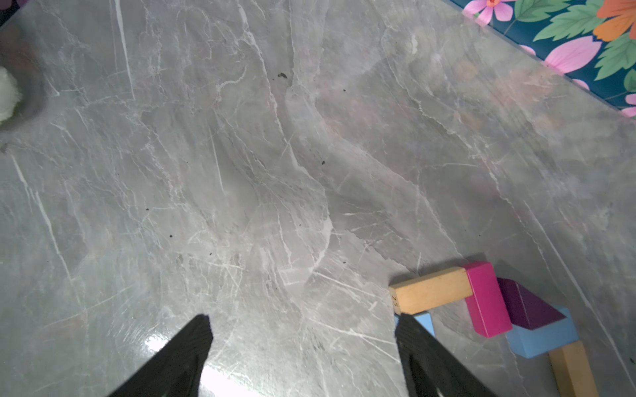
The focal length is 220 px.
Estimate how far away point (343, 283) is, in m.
0.218
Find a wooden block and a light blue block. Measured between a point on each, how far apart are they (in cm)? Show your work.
Wooden block: at (429, 291), depth ≈ 21.1 cm
Light blue block: at (535, 342), depth ≈ 21.2 cm
Gap in the image plane ≈ 11.2 cm
Depth gap = 21.2 − 21.1 = 0.1 cm
Distance = √(gap in the image plane² + depth gap²) = √(11.2² + 0.1²) = 11.2 cm
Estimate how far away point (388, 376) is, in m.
0.208
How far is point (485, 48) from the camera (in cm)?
28.3
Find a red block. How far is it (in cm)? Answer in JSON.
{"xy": [487, 306], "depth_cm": 21.3}
